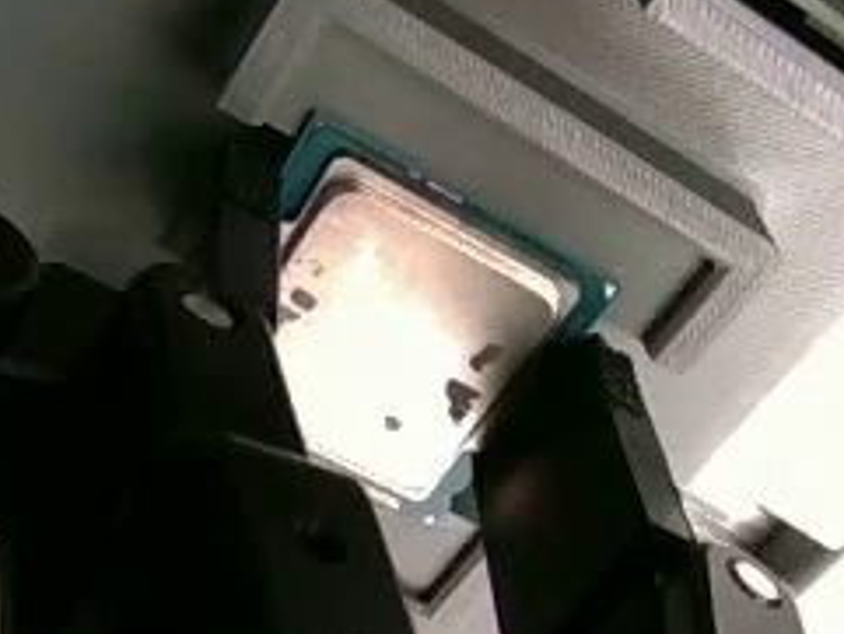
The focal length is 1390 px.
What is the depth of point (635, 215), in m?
0.144
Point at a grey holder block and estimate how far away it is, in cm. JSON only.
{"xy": [355, 47], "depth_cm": 13.5}
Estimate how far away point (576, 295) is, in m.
0.147
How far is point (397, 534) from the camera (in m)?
0.167
